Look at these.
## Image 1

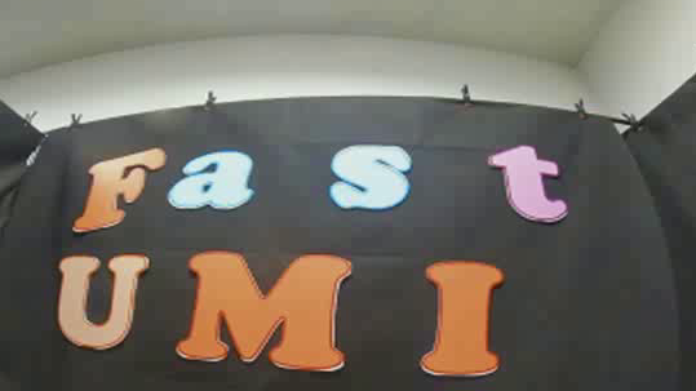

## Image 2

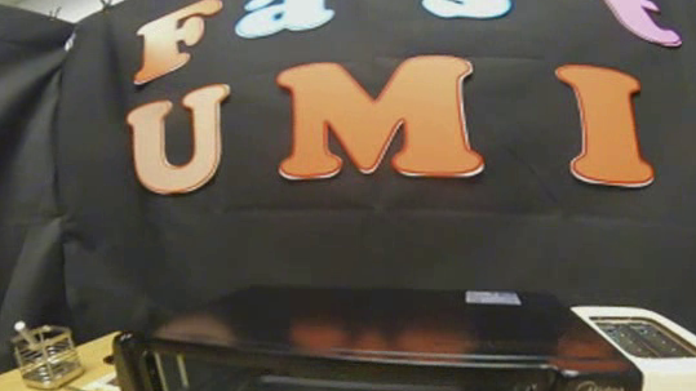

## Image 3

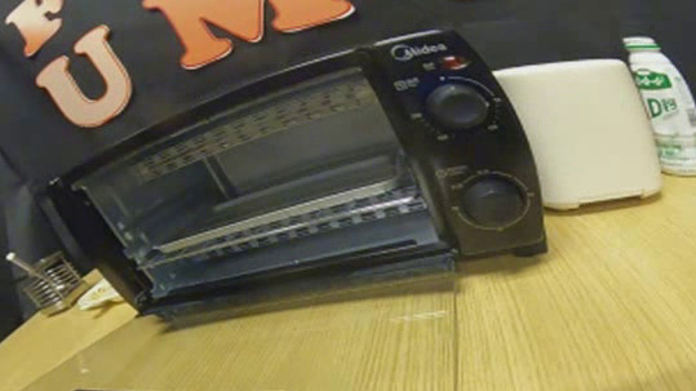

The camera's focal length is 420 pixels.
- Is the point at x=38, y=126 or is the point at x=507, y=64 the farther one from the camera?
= point at x=38, y=126
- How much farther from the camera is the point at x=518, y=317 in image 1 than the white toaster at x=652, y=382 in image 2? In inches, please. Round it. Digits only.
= 23
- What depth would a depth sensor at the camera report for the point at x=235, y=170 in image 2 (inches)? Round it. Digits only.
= 32
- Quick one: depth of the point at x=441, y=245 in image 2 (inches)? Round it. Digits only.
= 27
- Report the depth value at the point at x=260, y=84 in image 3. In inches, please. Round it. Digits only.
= 11
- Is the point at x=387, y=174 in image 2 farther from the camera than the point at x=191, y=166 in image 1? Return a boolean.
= false
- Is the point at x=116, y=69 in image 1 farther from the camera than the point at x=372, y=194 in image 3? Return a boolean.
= true
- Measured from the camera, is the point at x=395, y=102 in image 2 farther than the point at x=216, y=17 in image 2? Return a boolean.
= false
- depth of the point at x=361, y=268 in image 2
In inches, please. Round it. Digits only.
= 29
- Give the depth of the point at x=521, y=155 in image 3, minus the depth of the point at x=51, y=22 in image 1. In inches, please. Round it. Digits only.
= -68
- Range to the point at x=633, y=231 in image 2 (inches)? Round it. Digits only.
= 24
